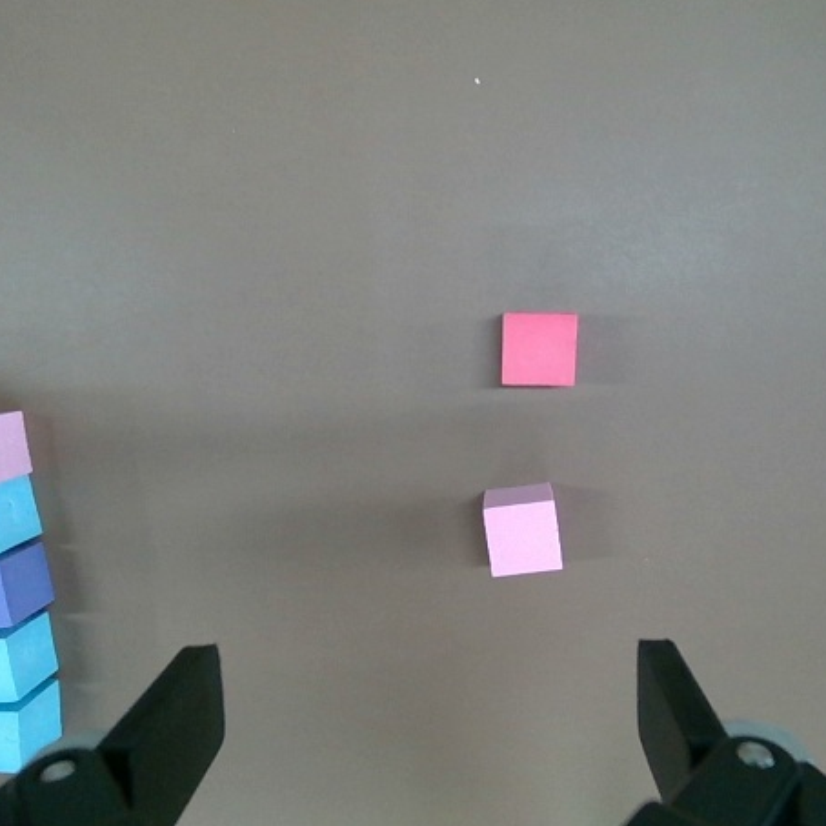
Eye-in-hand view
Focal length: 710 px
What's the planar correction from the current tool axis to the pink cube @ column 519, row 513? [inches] To line the gripper up with the pink cube @ column 519, row 513 in its own frame, it should move 2.0 inches right and 3.4 inches down.
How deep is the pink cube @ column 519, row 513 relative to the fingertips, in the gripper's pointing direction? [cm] Something like 41.6 centimetres.
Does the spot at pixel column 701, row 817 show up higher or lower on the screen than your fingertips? The spot at pixel column 701, row 817 is lower in the picture.
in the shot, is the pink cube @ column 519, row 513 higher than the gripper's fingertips Yes.
